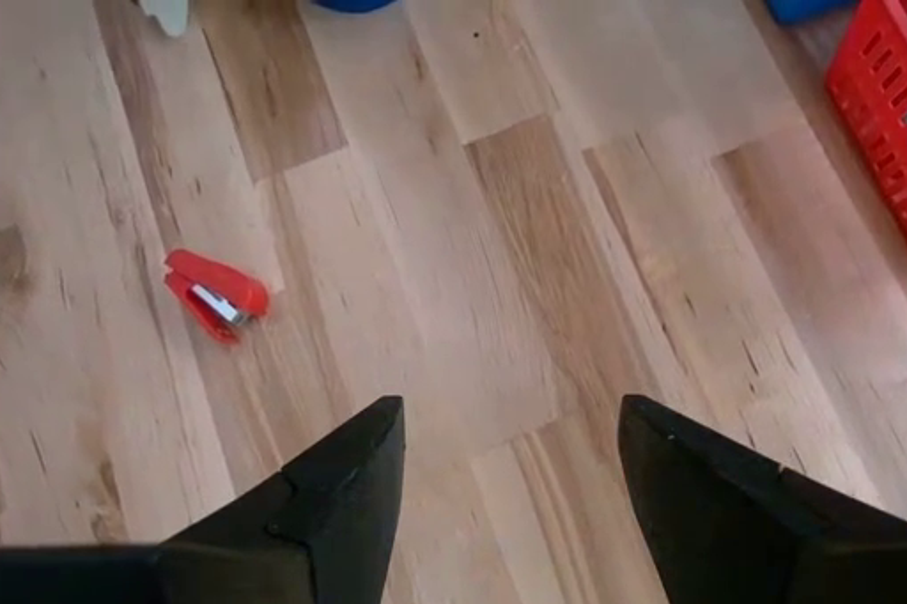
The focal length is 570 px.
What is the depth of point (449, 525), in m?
0.214
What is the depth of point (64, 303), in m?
0.238
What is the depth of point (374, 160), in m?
0.241
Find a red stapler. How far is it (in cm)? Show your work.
Position in the image: (225, 298)
Edge pixels: (177, 250), (247, 320)
Size in pixels = sqrt((247 - 177)^2 + (320 - 250)^2) = 99 px
Real size: about 3.8 cm
Distance from the camera = focal length * real size / size in pixels = 570 * 3.8 / 99 = 21.9 cm
